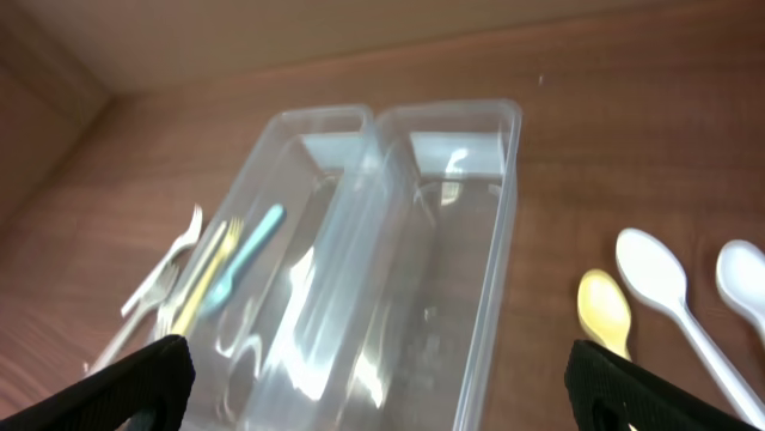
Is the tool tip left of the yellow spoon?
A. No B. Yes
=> B.
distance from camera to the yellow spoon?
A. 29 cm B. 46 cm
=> A.
